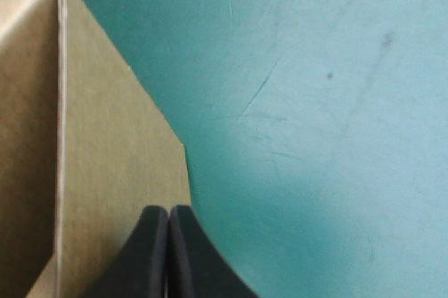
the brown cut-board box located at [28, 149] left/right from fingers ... 3.8 cm left
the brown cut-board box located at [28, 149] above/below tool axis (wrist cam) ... 2.4 cm up
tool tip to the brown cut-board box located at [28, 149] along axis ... 0.7 cm
